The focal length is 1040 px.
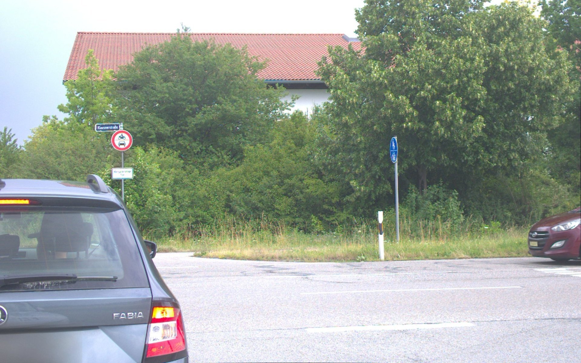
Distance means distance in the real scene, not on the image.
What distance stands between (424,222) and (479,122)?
127 inches

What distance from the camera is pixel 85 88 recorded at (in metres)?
42.0

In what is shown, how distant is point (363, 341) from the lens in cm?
930

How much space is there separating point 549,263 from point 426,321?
9424 mm

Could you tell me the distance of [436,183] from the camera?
118ft

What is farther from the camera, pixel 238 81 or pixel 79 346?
pixel 238 81

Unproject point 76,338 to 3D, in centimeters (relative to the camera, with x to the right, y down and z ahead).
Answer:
(-80, 60, 389)

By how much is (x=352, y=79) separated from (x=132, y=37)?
96.7 ft

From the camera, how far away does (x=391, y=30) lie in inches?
1244

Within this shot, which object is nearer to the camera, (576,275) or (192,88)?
(576,275)

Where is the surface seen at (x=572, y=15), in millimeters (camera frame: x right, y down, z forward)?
(10307, -5869, 37681)

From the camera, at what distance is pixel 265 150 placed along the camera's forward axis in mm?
34097

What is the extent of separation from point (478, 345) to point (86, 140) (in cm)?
2701

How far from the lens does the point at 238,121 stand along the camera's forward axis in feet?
121

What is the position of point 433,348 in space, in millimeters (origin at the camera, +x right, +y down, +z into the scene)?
(1237, 1451, 8850)

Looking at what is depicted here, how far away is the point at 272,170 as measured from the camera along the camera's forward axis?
33918 millimetres

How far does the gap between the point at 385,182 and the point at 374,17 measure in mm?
5076

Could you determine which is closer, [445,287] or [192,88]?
[445,287]

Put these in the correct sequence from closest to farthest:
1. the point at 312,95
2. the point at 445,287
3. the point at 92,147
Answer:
the point at 445,287, the point at 92,147, the point at 312,95

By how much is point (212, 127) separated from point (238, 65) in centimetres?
254

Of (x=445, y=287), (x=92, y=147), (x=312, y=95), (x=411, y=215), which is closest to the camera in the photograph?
(x=445, y=287)

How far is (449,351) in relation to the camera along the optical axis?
8.74 m

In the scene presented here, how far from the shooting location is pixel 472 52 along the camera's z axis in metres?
28.8
